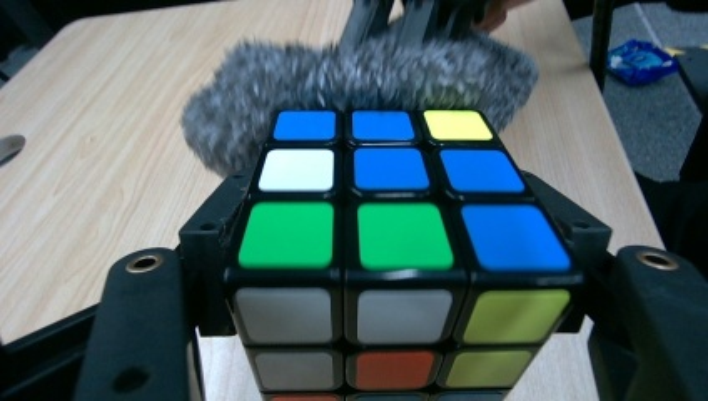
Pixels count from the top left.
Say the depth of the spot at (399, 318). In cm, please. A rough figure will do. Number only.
7
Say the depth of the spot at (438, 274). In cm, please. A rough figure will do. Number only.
6
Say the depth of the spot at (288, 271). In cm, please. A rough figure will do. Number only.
6
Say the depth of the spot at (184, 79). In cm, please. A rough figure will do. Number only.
36
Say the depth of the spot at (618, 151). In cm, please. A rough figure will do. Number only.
23
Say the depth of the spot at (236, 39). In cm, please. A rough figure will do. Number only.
39
